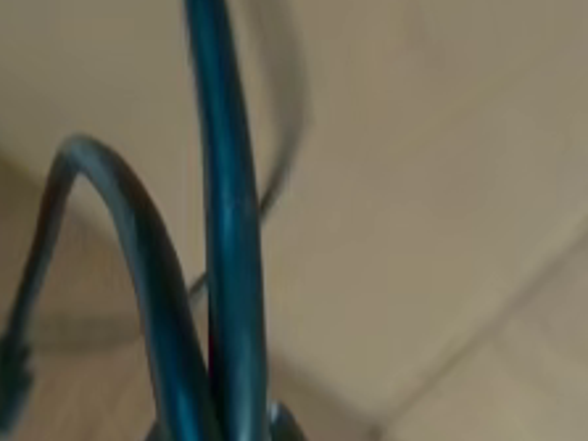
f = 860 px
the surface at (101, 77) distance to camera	17 inches.
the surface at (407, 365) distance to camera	18 inches.
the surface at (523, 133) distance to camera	12 inches.
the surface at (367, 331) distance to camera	18 inches.
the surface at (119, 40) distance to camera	16 inches.
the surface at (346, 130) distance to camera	14 inches.
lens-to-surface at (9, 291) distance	19 inches.
